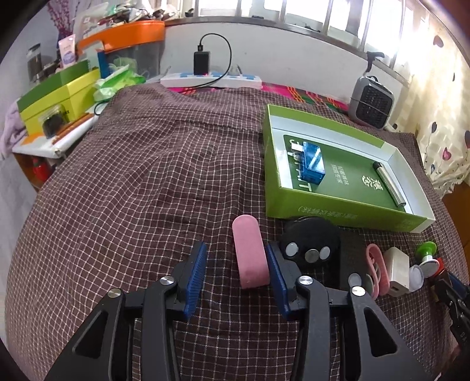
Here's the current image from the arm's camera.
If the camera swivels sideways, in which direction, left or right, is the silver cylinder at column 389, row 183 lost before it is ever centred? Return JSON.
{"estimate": "left"}
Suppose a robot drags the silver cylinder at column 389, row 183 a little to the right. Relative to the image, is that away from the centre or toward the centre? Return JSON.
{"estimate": "away from the centre"}
